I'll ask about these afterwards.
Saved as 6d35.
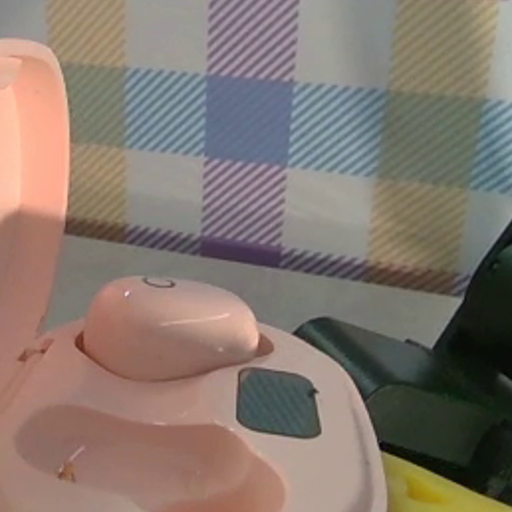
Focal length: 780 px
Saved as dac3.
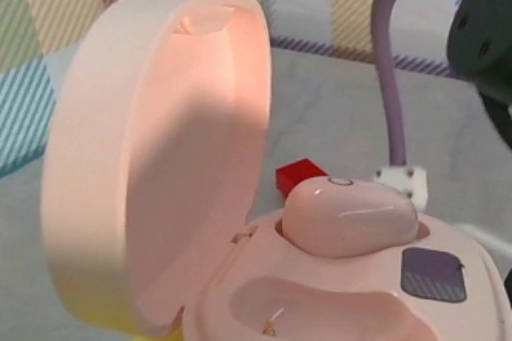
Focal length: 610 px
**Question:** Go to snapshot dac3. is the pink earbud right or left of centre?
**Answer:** right

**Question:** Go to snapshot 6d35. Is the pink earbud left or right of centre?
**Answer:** left

